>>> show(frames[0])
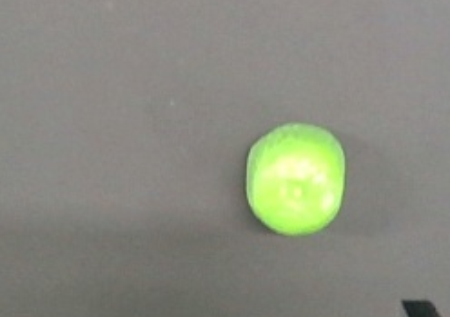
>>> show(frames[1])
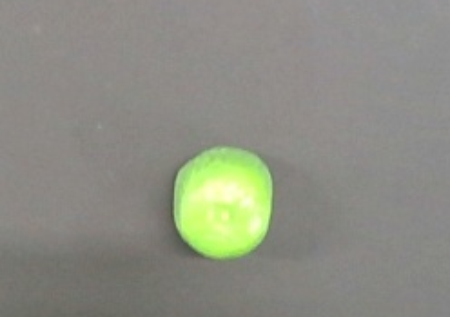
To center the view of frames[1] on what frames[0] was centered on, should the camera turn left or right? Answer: Left.
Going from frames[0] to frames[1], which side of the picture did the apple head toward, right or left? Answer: Left.
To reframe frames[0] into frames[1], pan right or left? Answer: Right.
